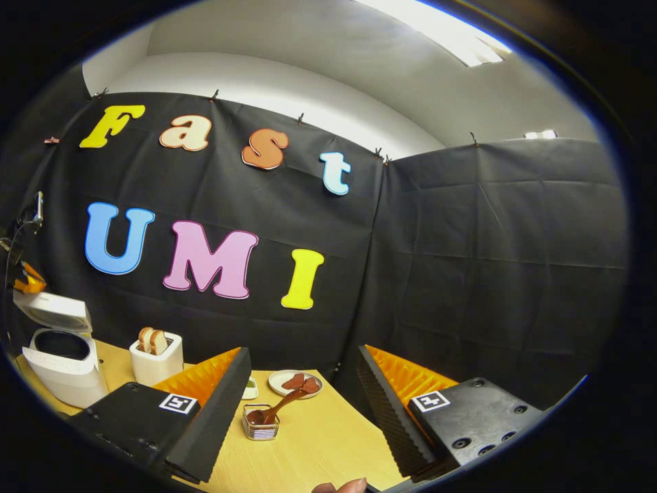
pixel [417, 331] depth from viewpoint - 34 in
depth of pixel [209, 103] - 32 in
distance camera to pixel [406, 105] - 65 in
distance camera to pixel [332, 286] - 42 in
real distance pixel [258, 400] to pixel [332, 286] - 27 in
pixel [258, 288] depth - 34 in
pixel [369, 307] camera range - 43 in
